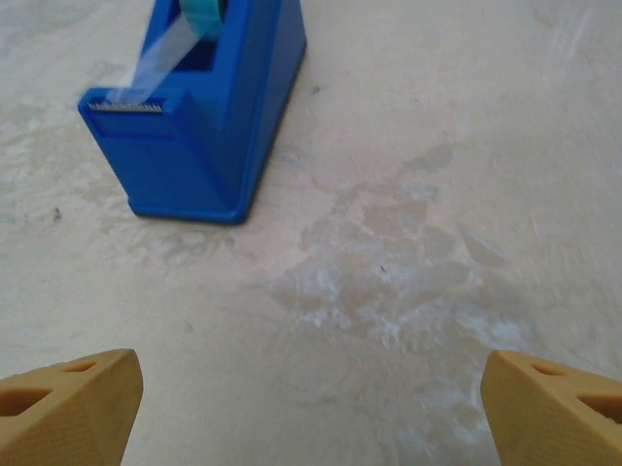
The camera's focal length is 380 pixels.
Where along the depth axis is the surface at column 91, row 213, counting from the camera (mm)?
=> approximately 204mm
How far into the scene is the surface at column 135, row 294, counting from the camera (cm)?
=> approximately 17.2cm
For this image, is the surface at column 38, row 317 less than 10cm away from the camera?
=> no
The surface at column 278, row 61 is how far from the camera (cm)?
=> approximately 20.5cm
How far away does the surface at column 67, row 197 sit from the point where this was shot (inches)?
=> approximately 8.4in
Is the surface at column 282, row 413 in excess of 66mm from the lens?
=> yes
